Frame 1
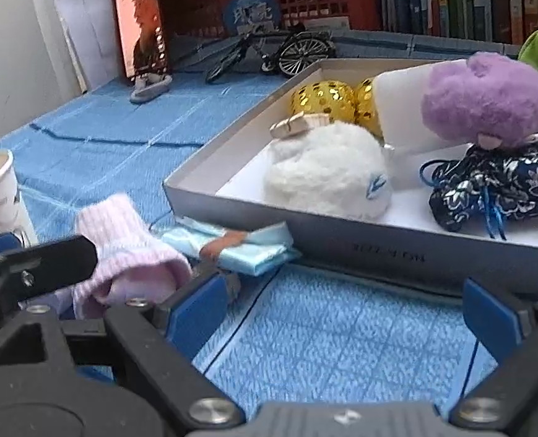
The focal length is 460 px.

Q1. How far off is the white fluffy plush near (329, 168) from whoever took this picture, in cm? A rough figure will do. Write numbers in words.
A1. Twenty-six centimetres.

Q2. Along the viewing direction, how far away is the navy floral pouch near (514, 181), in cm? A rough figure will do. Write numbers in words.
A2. Twenty-two centimetres.

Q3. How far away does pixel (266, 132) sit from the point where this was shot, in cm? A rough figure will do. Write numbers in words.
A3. Thirty-eight centimetres.

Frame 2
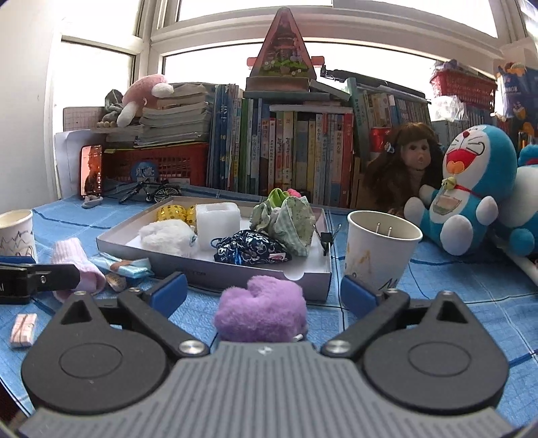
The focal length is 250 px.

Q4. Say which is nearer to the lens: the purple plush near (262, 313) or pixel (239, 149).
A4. The purple plush near (262, 313).

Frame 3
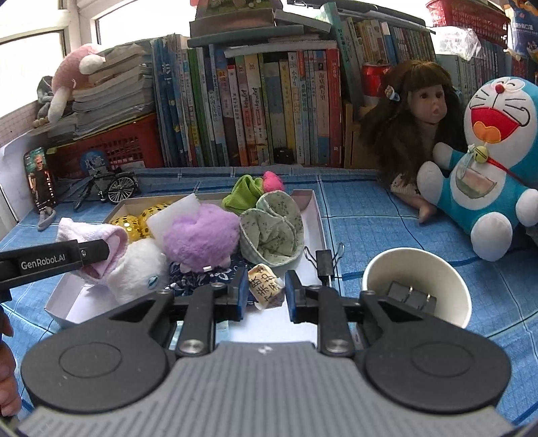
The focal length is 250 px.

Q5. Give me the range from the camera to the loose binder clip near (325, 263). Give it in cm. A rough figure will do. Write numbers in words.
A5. Twenty-two centimetres.

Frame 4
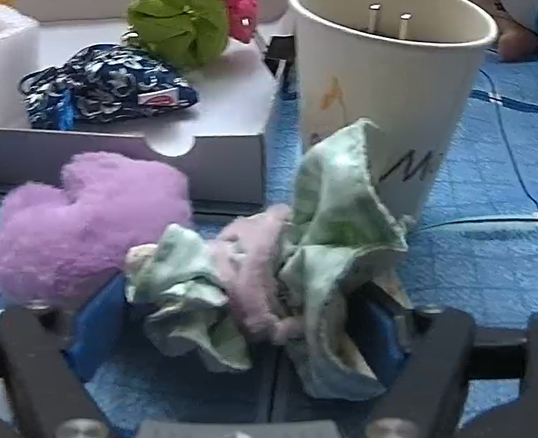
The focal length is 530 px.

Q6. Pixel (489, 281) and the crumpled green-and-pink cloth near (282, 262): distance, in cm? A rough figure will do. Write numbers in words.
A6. Ten centimetres.

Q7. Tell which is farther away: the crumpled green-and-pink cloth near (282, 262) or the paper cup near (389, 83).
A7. The paper cup.

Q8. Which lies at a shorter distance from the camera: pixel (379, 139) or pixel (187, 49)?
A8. Pixel (379, 139).

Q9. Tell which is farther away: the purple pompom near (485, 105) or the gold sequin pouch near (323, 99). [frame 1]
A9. The gold sequin pouch.

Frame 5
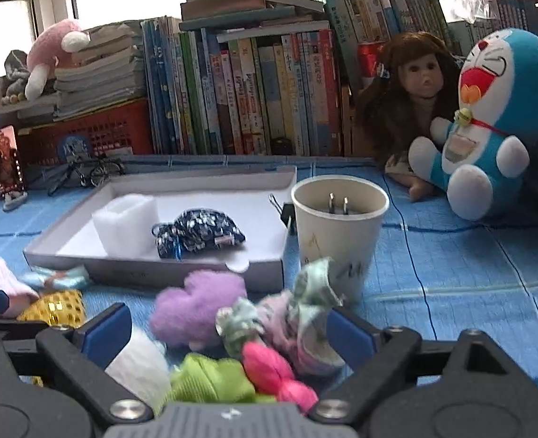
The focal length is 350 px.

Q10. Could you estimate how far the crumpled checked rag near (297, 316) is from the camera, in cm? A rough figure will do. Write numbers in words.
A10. Twenty-one centimetres.

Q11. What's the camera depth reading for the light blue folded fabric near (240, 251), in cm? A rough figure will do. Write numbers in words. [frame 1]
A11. Twenty-three centimetres.

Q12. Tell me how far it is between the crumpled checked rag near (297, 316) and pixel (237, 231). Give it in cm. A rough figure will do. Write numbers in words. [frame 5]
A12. Eighteen centimetres.

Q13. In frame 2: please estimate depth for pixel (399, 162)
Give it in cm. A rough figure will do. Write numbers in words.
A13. Forty-six centimetres.

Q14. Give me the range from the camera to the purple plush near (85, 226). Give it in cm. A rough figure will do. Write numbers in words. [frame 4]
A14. Seventeen centimetres.

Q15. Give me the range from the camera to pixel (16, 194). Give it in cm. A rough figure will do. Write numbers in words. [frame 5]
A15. Sixty-one centimetres.

